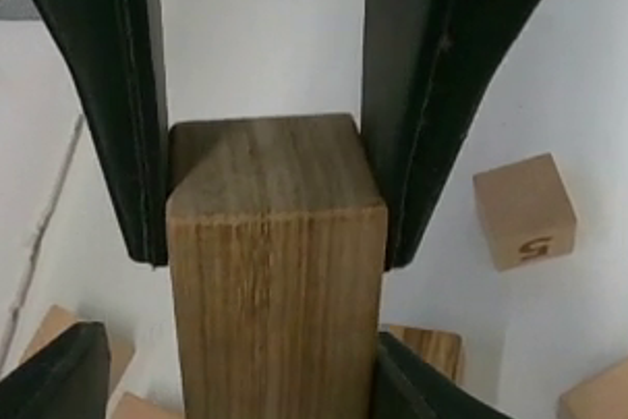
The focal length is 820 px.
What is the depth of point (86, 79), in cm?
9.6
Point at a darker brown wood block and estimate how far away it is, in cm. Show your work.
Position in the image: (276, 305)
Opposite edges: (174, 313), (377, 303)
Size in pixels = sqrt((377 - 174)^2 + (313 - 303)^2) = 203 px
Real size ≈ 3.0 cm
Depth = focal length * real size / size in pixels = 820 * 3.0 / 203 = 12.1 cm
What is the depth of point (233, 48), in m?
0.399
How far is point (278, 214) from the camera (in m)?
0.111
